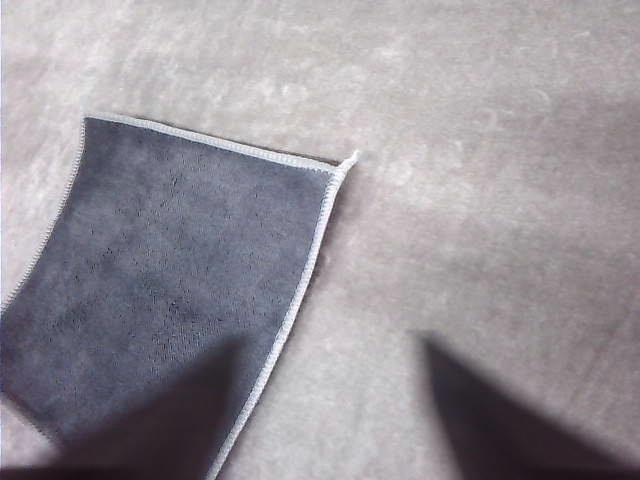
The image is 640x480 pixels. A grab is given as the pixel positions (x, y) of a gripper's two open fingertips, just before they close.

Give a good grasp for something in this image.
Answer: [[338, 148], [360, 190]]

